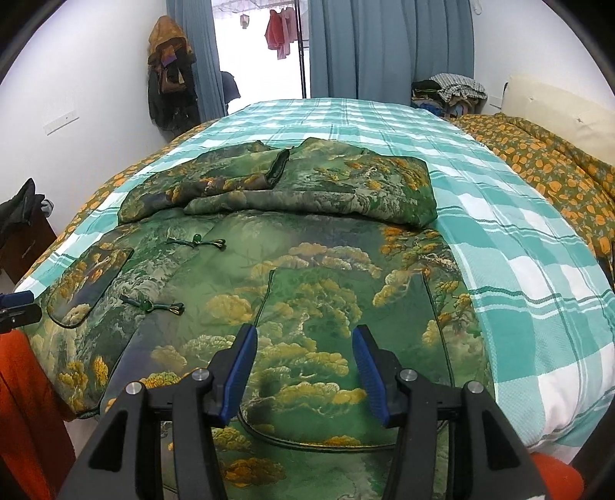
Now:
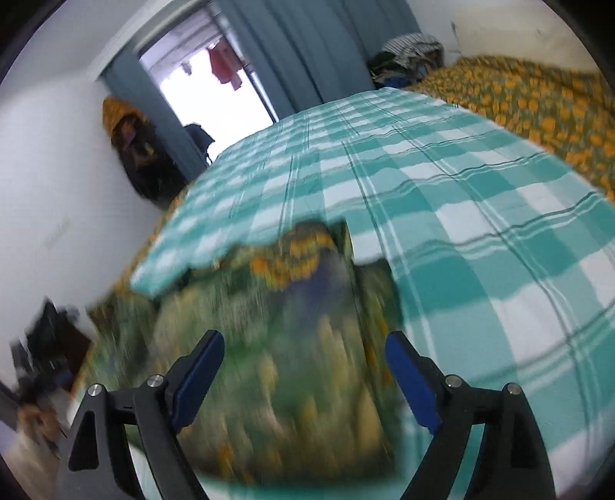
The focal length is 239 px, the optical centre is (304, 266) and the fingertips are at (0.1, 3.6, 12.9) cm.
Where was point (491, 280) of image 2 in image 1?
[499, 243]
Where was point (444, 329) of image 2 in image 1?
[470, 254]
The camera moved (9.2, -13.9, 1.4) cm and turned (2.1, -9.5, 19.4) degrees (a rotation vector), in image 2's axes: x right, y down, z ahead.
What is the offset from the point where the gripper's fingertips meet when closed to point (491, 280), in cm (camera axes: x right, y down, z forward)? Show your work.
Match in image 1: (499, 243)
Lens distortion: too large to triangulate
Depth by eye ≈ 20.2 cm
Right of the camera ≈ 20.6 cm
Down from the camera ≈ 1.5 cm
From the fingertips = (right, down, depth) - fingertips = (20.6, 1.5, 20.2) - (0.1, 3.6, 12.9) = (20.5, -2.1, 7.3) cm
Would the fingertips close on that exact spot? no
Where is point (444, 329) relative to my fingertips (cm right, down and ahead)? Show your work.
Match in image 1: (470, 254)
Lens distortion: too large to triangulate
Depth by eye ≈ 19.4 cm
Right of the camera ≈ 13.4 cm
Down from the camera ≈ 6.1 cm
From the fingertips = (right, down, depth) - fingertips = (13.4, 6.1, 19.4) - (0.1, 3.6, 12.9) = (13.3, 2.5, 6.5) cm
Would the fingertips close on that exact spot? no
